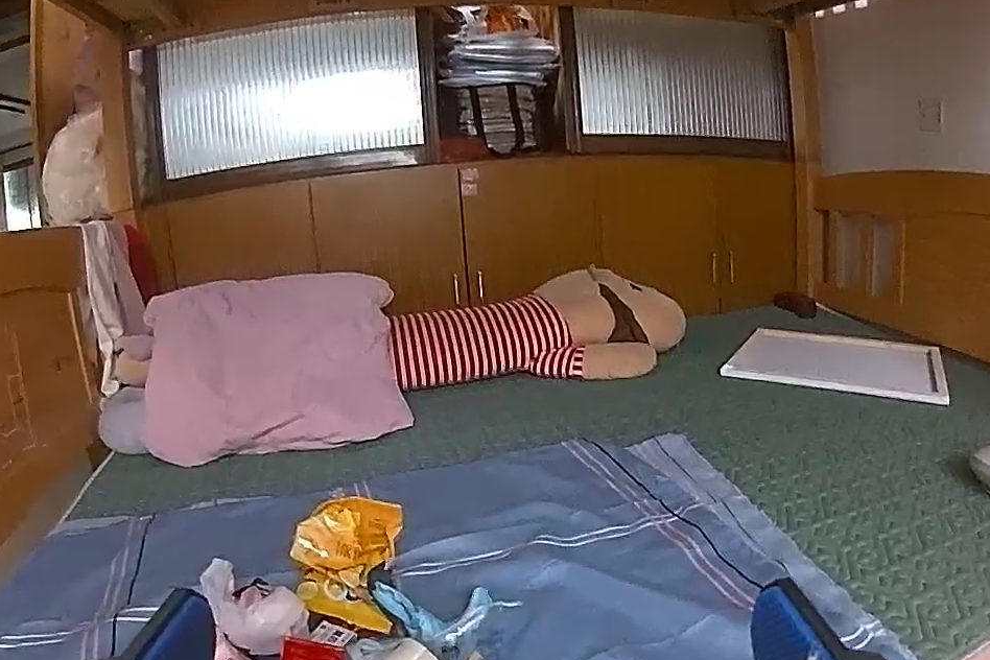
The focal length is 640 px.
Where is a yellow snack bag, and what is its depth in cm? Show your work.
Position in the image: (343, 541)
Edges: (336, 619), (351, 497)
Size in the image = √((351 − 336)² + (619 − 497)²) = 123 px
Physical size ≈ 11.7 cm
Depth = focal length × physical size ÷ size in the image = 640 × 11.7 ÷ 123 = 60.9 cm
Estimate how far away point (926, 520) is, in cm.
68.0
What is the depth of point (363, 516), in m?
0.577
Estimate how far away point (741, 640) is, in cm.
54.3
